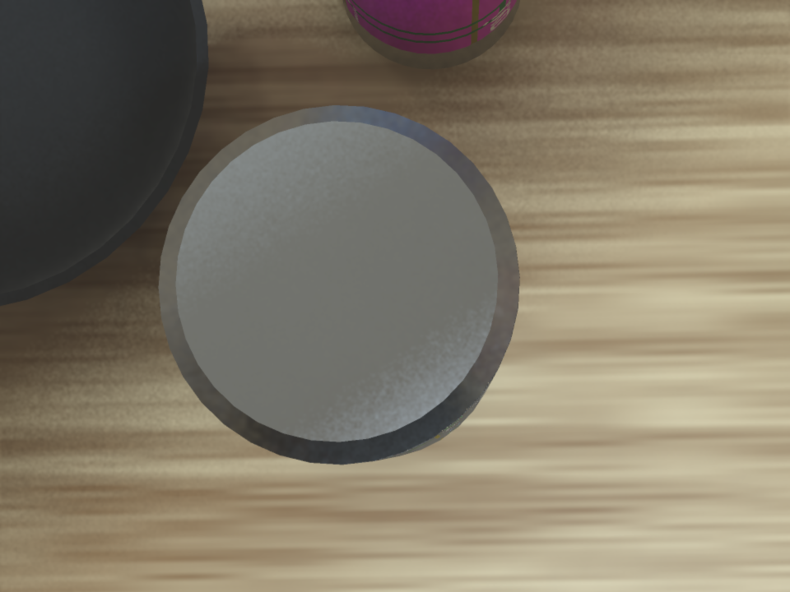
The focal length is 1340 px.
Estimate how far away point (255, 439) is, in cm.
24.0
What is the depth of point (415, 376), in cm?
23.7
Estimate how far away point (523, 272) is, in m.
0.361
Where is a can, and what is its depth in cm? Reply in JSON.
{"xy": [339, 285], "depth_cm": 23.9}
